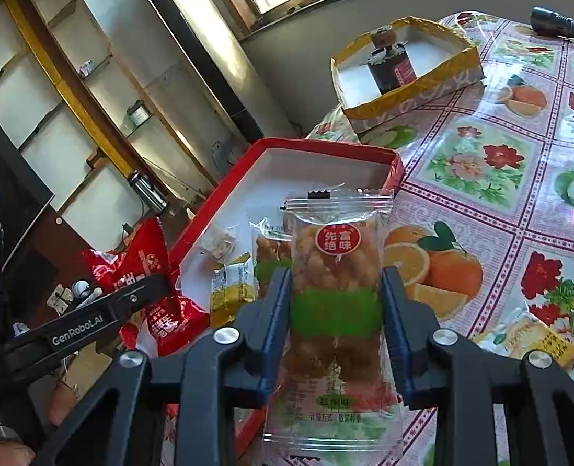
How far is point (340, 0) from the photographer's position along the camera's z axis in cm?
122.4

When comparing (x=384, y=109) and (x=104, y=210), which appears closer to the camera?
(x=384, y=109)

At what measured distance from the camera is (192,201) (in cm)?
221.5

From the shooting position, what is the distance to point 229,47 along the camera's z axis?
1665 millimetres

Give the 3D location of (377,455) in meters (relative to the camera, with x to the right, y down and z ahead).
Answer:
(0.054, 0.154, 0.175)

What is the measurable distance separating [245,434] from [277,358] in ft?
0.515

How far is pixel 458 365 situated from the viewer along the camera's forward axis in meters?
0.065

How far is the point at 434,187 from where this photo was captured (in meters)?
0.267

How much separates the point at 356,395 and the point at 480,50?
47.6cm

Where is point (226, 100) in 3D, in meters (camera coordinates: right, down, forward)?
(-0.393, -0.801, 1.840)

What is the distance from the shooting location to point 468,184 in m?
0.254

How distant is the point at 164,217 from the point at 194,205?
0.357 metres

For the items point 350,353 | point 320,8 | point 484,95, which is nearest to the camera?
point 350,353

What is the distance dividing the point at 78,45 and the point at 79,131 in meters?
0.538

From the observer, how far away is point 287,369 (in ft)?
0.356

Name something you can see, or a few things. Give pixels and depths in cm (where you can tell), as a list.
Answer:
- yellow box (420, 86): 31.3 cm
- dark jar (391, 67): 35.6 cm
- black torch (570, 28): 28.0 cm
- fruit-print tablecloth (483, 165): 25.6 cm
- green band (333, 301)
- tray (285, 149): 38.0 cm

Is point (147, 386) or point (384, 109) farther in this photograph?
point (384, 109)

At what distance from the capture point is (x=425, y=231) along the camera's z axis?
0.820 feet
